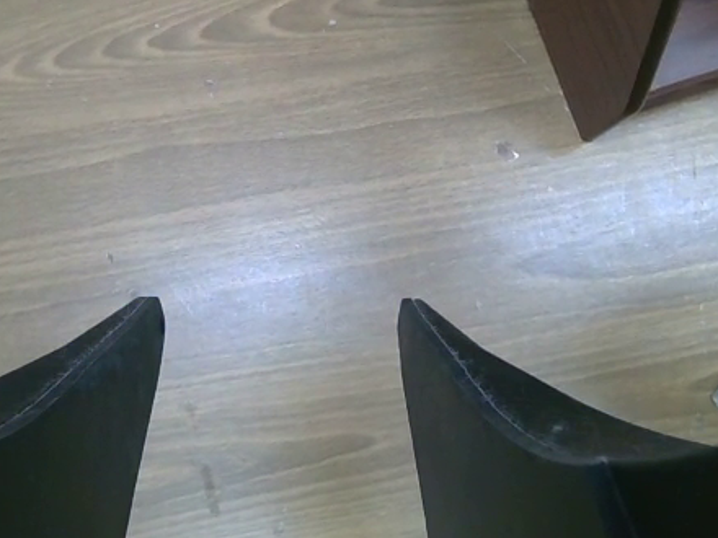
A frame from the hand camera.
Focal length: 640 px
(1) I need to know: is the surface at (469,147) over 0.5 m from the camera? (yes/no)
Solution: no
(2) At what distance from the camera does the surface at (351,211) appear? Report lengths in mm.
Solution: around 310 mm
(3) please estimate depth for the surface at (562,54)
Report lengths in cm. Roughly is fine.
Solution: around 31 cm
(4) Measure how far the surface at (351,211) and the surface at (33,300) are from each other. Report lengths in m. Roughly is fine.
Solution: around 0.16 m
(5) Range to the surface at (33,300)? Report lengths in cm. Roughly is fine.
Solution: around 30 cm
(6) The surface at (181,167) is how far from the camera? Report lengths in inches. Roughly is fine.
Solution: around 12 in
